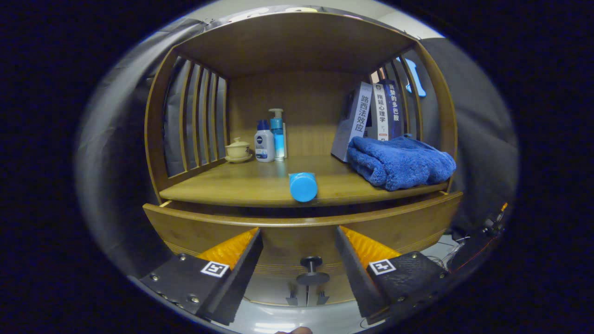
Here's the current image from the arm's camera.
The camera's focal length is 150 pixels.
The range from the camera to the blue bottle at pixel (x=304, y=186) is 0.172 m.
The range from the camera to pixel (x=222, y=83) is 0.410 m.
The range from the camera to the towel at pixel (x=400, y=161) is 0.170 m.
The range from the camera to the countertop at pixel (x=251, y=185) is 0.236 m.
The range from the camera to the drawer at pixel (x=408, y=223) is 0.149 m.
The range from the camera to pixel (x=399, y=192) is 0.179 m.
